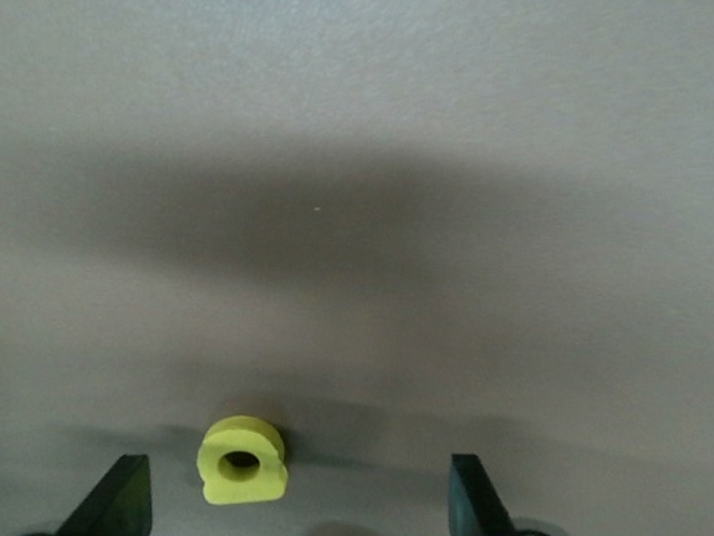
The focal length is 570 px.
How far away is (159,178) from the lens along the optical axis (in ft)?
0.479

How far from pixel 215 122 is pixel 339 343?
0.068m

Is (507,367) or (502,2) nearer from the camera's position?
(502,2)

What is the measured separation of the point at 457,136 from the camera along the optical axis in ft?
0.480

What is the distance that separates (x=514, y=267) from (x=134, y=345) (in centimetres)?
10.8

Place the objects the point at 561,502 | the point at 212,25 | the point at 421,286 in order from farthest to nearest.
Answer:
1. the point at 561,502
2. the point at 421,286
3. the point at 212,25

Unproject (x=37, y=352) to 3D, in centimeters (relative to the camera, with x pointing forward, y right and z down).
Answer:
(15.8, -9.1, 2.4)

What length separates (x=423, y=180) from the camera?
0.490ft

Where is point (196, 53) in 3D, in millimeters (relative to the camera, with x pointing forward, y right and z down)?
(137, -39, -53)

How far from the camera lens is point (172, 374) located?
0.162 meters

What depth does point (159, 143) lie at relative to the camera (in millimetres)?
143

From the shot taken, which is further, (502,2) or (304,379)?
(304,379)

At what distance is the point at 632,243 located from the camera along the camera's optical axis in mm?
157

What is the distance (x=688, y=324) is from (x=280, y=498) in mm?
130

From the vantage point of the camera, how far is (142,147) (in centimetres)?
14.3

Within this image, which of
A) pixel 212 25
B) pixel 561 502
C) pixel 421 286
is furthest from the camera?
pixel 561 502

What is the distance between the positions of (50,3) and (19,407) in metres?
0.112

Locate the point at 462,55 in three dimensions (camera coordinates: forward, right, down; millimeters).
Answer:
(140, 26, -53)

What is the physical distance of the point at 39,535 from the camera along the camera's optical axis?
0.110 meters

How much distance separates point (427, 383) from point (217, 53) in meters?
0.106

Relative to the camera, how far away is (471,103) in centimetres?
14.4

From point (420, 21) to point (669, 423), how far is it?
0.137 m
